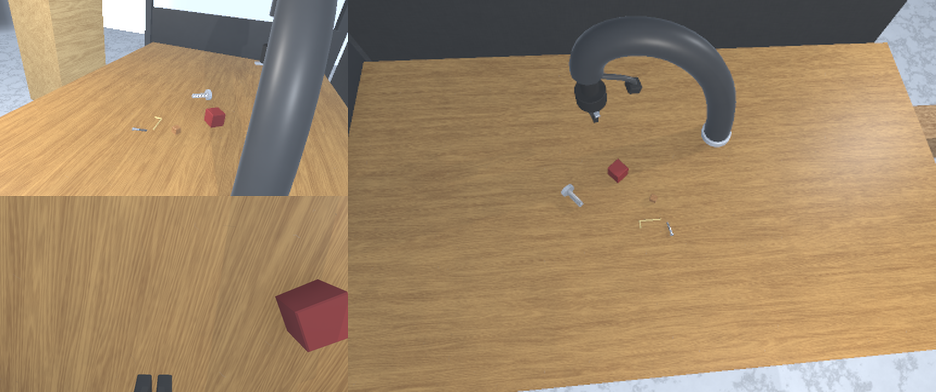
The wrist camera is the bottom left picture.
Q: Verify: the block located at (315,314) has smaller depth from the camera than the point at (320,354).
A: yes
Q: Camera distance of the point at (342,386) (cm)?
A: 25.2 centimeters
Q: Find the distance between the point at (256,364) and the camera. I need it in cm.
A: 24.6 centimeters
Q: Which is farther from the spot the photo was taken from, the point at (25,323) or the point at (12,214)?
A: the point at (25,323)
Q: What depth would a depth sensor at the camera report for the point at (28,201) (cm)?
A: 19.9 centimeters
